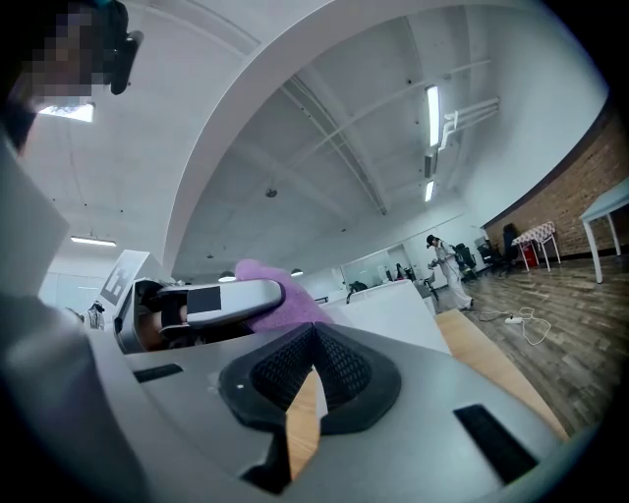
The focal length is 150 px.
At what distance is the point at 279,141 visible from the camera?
2.259 m

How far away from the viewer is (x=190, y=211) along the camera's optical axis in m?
1.246

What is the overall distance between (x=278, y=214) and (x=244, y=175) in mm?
1732

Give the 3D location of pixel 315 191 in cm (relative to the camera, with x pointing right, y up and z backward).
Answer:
(7.0, 154.5, -373.3)

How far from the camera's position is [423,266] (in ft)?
16.246

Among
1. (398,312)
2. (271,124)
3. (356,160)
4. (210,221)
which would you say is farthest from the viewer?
(210,221)

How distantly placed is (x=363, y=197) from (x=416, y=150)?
211.9cm

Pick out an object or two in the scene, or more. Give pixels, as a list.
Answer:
- cloth (289, 301)

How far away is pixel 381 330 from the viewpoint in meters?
0.122

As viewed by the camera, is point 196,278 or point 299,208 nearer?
point 299,208

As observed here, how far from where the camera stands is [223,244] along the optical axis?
4918mm

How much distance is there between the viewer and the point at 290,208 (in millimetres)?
4192

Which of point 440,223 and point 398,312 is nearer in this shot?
point 398,312

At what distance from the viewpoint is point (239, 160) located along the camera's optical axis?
7.728 ft

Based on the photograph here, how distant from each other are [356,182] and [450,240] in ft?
13.602

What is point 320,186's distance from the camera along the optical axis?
11.939ft

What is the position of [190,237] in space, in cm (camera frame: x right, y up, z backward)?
(-388.9, 40.1, -389.2)

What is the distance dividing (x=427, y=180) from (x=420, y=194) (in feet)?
6.692
